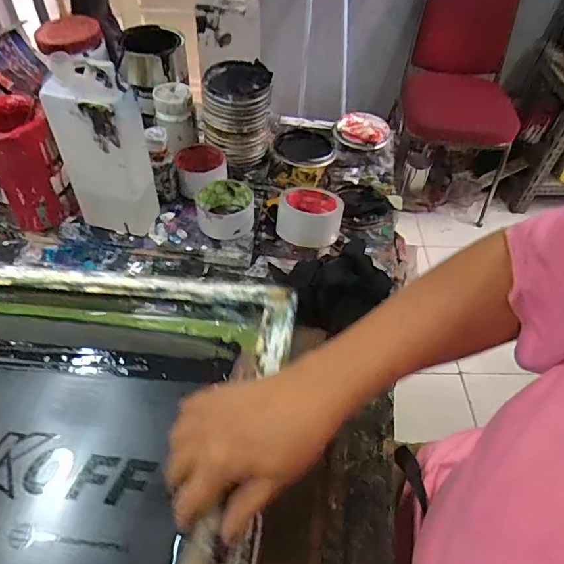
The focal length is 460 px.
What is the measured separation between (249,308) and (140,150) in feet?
0.85

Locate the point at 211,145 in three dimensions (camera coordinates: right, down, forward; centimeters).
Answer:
(-11.1, -21.2, 73.9)

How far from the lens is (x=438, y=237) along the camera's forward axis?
194.4 cm

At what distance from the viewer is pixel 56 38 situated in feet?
2.36

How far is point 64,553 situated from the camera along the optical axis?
37.2cm

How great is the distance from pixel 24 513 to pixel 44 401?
11.8cm

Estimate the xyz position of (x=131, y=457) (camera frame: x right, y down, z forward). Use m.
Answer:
(-0.147, 0.171, 0.432)

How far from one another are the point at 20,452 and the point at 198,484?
0.816 feet

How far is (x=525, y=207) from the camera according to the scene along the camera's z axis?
6.886ft

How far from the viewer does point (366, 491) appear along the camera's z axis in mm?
457

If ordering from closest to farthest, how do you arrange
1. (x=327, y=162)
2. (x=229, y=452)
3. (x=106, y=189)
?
(x=229, y=452), (x=106, y=189), (x=327, y=162)

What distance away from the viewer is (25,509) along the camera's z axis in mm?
398

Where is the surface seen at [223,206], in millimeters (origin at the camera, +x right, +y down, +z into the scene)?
(-91, -116, 720)

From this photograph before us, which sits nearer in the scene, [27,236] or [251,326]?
[251,326]

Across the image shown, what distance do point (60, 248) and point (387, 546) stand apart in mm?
568

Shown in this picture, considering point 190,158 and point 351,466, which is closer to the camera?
point 351,466

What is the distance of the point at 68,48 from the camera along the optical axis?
72.7 cm

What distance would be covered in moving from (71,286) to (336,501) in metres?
0.38

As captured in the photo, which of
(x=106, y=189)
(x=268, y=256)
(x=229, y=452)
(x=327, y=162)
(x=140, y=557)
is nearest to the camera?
(x=229, y=452)

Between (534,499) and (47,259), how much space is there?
64.2 cm

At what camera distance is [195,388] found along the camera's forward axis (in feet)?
1.60

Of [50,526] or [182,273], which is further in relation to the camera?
[182,273]

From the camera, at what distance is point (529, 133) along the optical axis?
2009 millimetres
